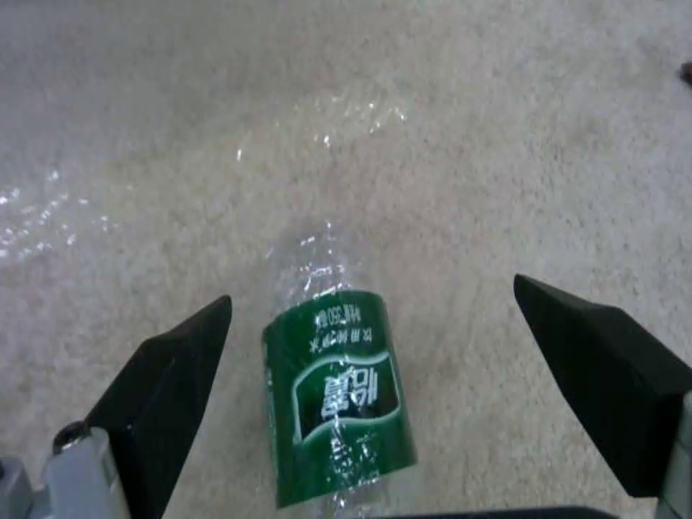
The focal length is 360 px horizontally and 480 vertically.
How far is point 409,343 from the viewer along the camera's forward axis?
0.196 m

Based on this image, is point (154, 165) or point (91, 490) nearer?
point (91, 490)

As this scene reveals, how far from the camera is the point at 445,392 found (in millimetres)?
188

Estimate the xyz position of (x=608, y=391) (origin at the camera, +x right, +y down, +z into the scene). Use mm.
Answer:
(63, 25, 85)

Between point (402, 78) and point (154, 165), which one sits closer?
point (154, 165)

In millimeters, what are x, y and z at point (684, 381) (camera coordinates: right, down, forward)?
(70, 20, 73)

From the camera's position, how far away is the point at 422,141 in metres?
0.255

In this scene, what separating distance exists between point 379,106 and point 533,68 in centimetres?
14.7

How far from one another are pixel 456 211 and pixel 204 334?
17.9 cm

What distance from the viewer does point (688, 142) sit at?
29.3 centimetres

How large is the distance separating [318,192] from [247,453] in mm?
119

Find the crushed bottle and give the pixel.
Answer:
[339, 388]

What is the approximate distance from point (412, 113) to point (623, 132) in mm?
178

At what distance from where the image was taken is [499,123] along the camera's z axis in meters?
0.272

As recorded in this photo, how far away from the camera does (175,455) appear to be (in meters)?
0.085

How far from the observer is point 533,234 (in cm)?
23.6

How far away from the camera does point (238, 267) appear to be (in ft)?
0.653
